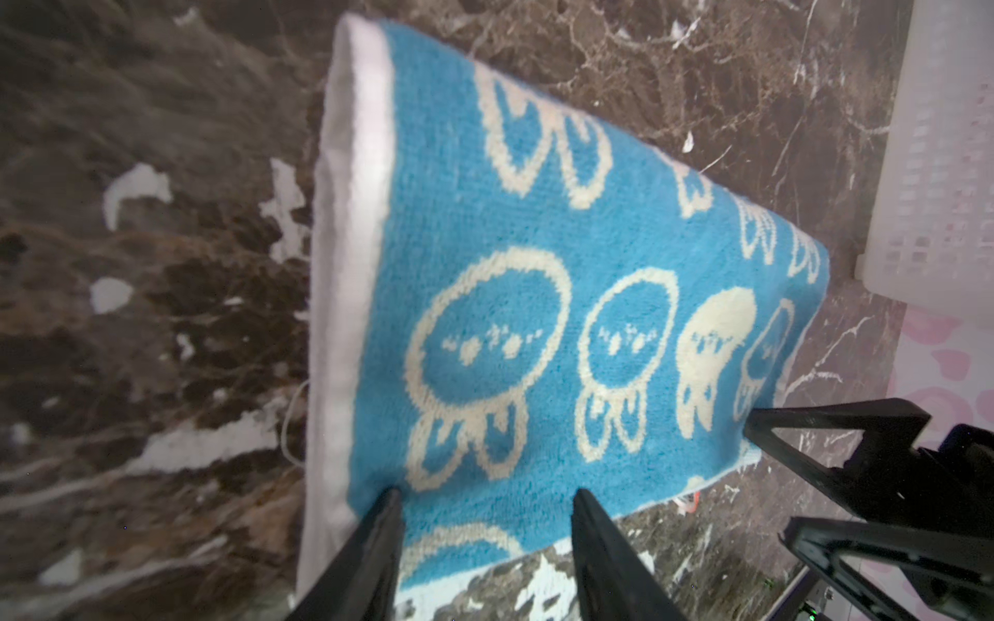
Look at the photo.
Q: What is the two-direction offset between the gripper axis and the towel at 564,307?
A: 2.6 cm right, 4.1 cm up
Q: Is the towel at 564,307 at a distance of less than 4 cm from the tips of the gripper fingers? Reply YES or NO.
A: NO
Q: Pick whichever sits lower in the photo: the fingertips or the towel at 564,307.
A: the fingertips
